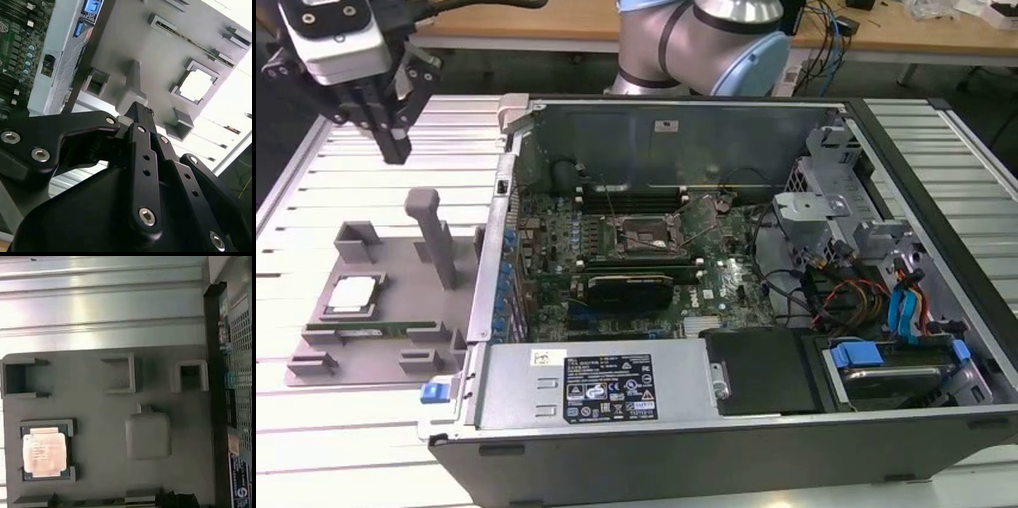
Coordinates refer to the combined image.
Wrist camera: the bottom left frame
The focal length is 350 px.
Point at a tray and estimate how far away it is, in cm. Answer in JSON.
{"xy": [102, 490], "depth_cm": 36.2}
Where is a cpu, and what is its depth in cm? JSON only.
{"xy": [46, 451], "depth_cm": 34.7}
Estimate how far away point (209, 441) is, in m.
0.36
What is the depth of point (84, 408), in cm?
36.3
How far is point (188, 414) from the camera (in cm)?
36.6
